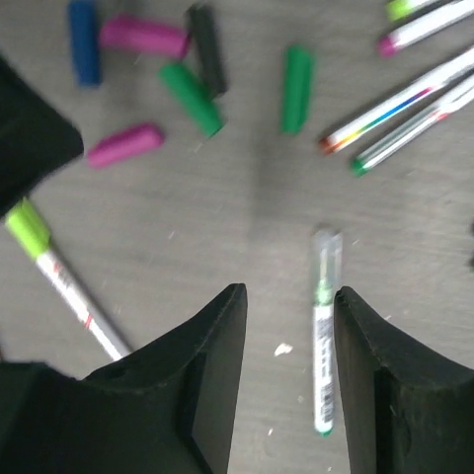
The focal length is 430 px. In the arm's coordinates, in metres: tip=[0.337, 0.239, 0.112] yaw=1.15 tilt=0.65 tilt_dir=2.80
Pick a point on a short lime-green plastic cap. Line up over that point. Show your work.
Short lime-green plastic cap: at (26, 226)
Spot straight below the gripper: (300, 234)
Error right in the picture: about -0.157 m
Error up in the picture: about 0.005 m
Picture right, in the arm's axes = (cos(yaw), sin(yaw)) = (cos(1.15), sin(1.15)) = (0.408, 0.913)
Picture up, in the arm's axes = (-sin(yaw), cos(yaw)) = (-0.913, 0.408)
Move = error right * picture right + error up * picture up = -0.157 * (0.408, 0.913) + 0.005 * (-0.913, 0.408) = (-0.069, -0.141) m
Goal = tip + move = (0.337, 0.239) + (-0.069, -0.141) = (0.268, 0.098) m
Distance to move = sqrt((-0.069)^2 + (-0.141)^2) = 0.157 m
Lined up before the move (within 0.02 m)? 0.157 >= 0.02, so no
